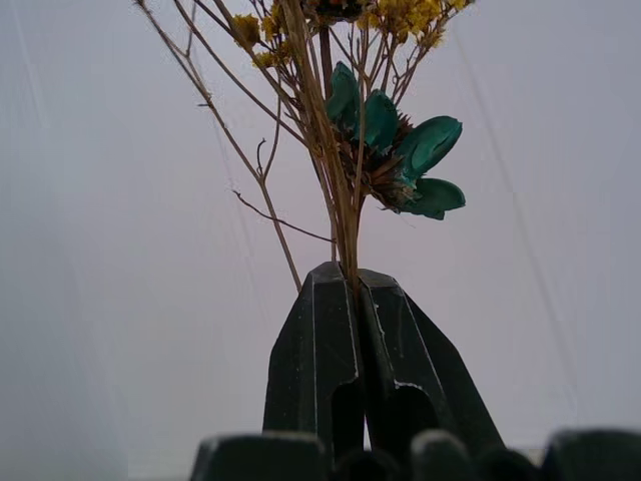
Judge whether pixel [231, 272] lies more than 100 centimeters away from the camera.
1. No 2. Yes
1
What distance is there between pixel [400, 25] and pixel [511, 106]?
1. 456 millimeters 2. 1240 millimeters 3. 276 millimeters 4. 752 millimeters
1
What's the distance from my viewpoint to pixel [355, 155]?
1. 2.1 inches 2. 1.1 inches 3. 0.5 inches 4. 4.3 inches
4
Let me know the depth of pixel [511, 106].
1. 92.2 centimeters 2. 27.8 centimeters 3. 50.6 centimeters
3
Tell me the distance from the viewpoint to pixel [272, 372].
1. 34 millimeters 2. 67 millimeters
2
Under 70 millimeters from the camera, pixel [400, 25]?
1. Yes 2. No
2
